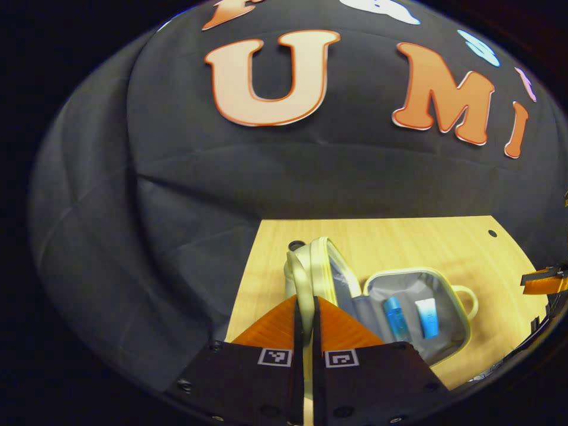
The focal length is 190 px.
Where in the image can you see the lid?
[328,269]

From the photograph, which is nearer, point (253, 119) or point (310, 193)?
point (253, 119)

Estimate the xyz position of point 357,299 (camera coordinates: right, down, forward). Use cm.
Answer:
(14.6, 20.1, 32.9)

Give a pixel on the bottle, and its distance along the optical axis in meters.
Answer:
[393, 318], 0.304 meters

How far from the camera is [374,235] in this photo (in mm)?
572

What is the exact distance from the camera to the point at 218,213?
0.655 metres

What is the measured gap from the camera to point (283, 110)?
38.7 cm

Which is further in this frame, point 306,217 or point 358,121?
point 306,217

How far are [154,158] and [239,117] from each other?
332 mm

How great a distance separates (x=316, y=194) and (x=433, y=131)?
0.410 meters

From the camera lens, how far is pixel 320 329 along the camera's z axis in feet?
0.291

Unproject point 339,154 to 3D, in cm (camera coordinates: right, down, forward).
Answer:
(14.0, -17.3, 45.4)

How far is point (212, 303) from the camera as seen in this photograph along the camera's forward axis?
0.813m

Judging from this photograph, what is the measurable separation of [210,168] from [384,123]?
1.593 feet

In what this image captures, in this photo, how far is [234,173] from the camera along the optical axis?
0.520m

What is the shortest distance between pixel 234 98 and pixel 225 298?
91.8 centimetres

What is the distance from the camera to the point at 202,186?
0.558 metres

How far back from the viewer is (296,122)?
40.6cm

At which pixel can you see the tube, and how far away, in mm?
(428, 316), 280 mm
